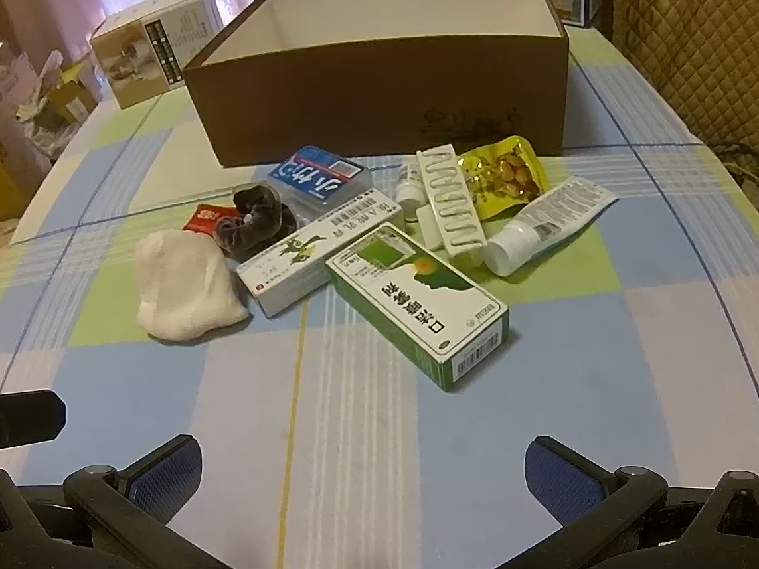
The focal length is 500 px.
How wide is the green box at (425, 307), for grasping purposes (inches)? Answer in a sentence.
The width across the green box at (425, 307) works out to 2.4 inches.
